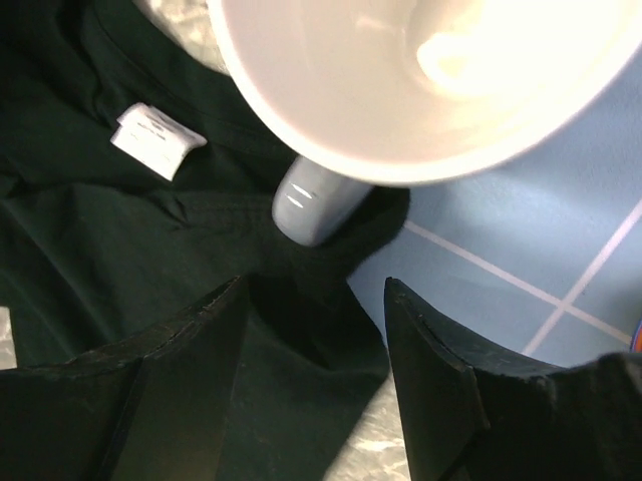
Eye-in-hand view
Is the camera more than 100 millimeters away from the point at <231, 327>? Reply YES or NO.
YES
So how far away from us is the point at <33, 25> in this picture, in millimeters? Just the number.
185
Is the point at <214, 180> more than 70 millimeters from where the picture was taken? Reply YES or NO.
YES
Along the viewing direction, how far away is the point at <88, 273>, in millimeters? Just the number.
208
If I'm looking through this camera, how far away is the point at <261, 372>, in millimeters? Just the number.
189
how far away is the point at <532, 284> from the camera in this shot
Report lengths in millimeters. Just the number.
143
